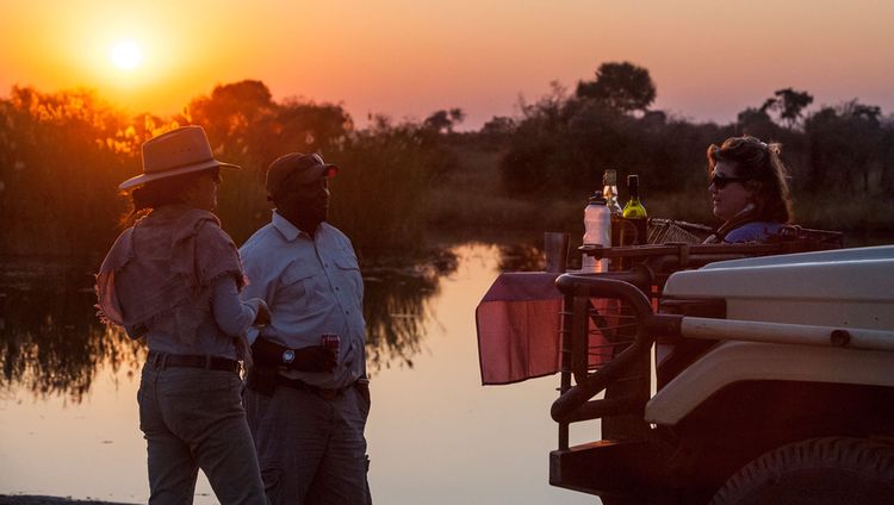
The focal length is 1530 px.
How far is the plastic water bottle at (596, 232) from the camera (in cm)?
580.9
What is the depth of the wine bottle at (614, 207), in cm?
611.3
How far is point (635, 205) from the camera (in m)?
6.012
